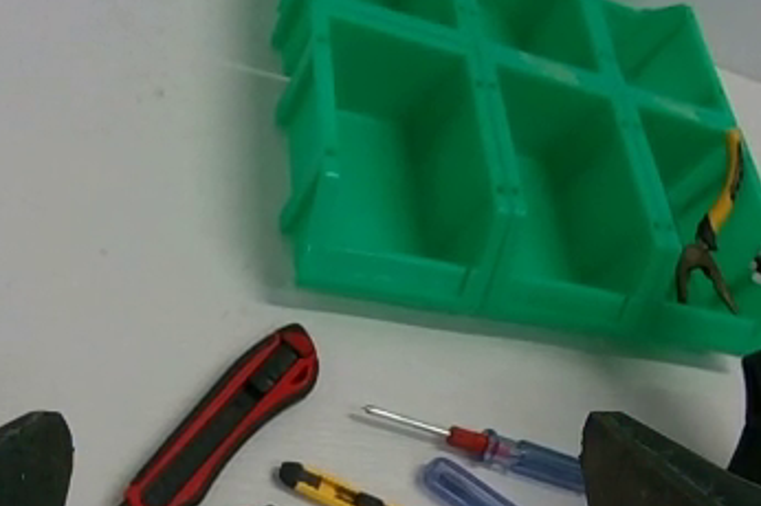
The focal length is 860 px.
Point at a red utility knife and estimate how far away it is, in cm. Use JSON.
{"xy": [276, 372], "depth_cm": 45.9}
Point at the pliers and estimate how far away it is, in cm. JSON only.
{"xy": [707, 240], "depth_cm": 62.9}
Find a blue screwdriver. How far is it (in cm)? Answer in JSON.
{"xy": [531, 460], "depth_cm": 50.8}
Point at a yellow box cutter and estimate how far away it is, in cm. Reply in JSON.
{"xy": [320, 487], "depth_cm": 45.1}
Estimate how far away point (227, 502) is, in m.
0.432
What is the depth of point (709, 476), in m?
0.110
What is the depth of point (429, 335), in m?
0.539
